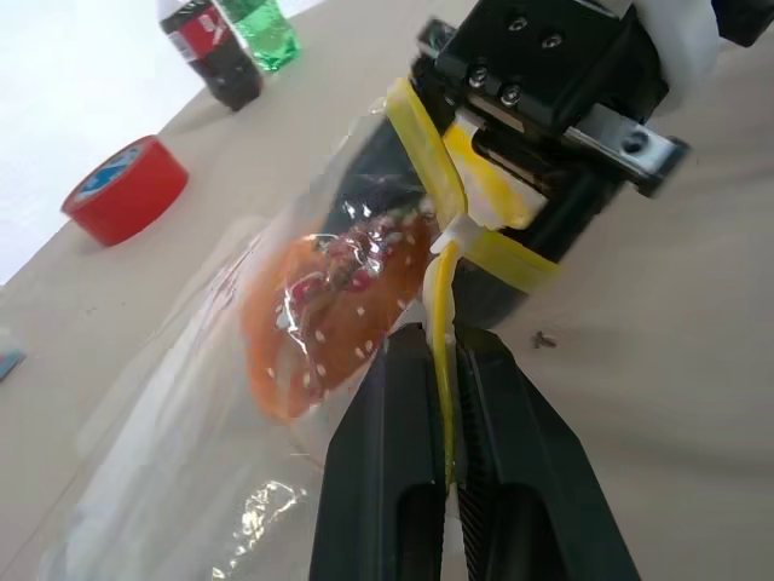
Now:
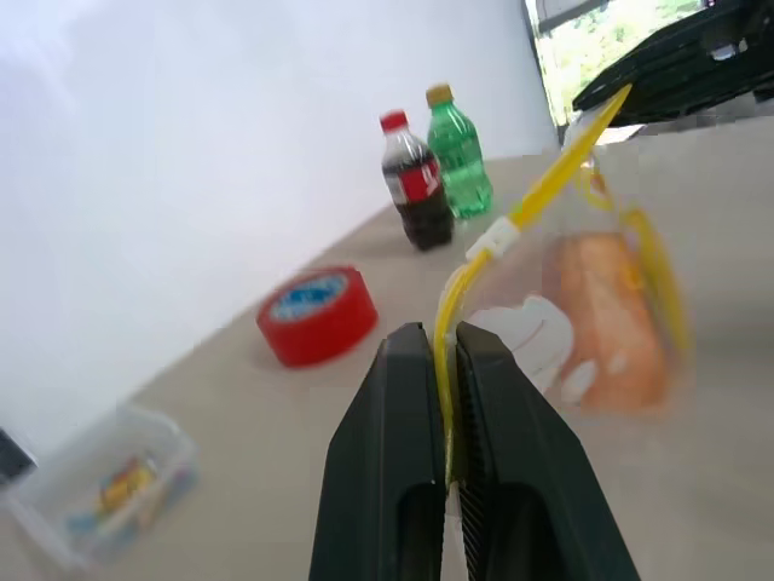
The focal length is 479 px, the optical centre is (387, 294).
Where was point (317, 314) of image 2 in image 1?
[116, 185]
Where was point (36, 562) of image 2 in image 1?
out of view
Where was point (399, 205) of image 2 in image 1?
[191, 62]
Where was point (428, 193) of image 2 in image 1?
[215, 42]
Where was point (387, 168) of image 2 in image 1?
[164, 22]
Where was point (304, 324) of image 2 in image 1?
[105, 199]
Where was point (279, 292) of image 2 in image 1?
[85, 179]
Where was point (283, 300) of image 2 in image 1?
[89, 185]
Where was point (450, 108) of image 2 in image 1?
out of view
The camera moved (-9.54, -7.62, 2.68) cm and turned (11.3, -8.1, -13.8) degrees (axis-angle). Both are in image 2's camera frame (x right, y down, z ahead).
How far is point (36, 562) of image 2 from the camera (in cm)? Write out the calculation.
Match in image 1: out of view, so can't triangulate
Depth ≈ 33.8 cm
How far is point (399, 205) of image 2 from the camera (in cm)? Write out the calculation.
Match in image 1: (191, 62)
Lens distortion: small
With the camera's turn undone = (191, 62) rotated by (-11.3, 8.1, 13.8) degrees = (320, 148)
Parallax in x = 320 - 399 = -79 px
Pixels from centre = 320 - 387 = -67 px
Depth = (focal length · move right - pixels from centre · move ahead) / parallax = (479 · (-9.54) - (-67) · 2.68) / (-79) = (-4569.66 - (-179.56)) / (-79) = -4390.1 / (-79) = 55.6 cm
